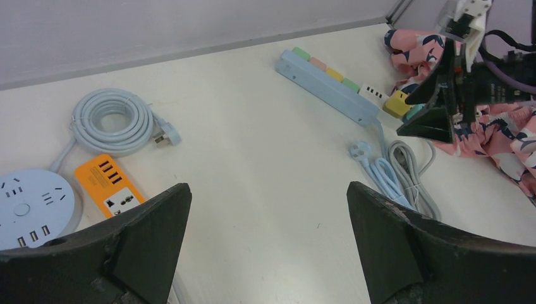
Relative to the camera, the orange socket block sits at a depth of 14 inches.
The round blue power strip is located 14 inches from the end effector's fingertips.
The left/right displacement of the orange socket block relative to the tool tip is 8 inches to the left.
